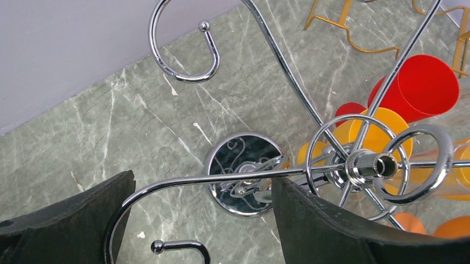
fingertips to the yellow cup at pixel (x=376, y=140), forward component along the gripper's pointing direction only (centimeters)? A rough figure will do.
16 centimeters

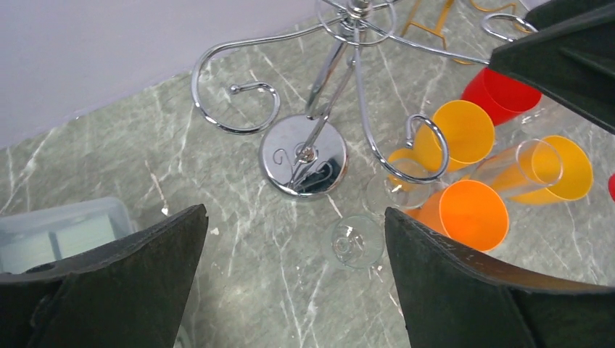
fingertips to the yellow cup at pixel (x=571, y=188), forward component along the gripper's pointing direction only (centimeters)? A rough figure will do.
16 centimeters

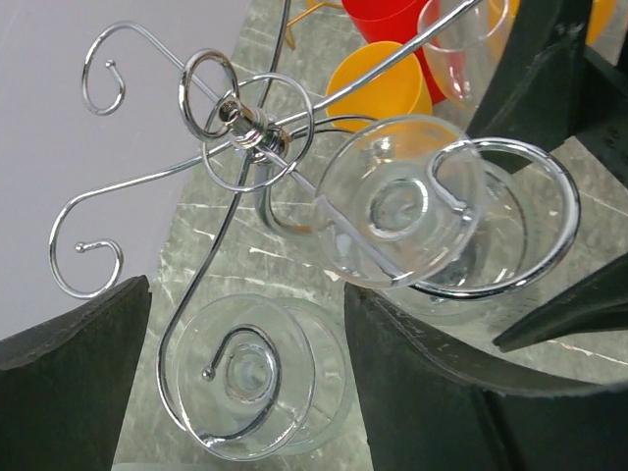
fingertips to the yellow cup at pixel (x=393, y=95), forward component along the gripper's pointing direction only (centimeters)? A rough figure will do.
27 centimeters

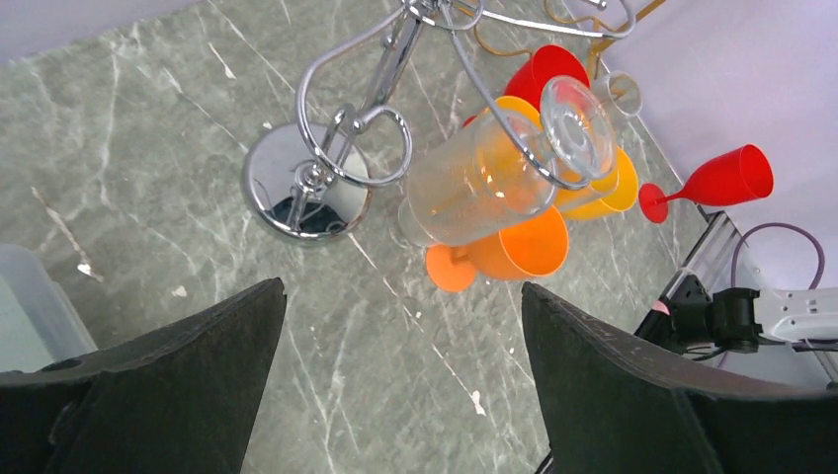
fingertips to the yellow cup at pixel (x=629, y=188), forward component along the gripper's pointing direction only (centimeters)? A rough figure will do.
28 centimeters

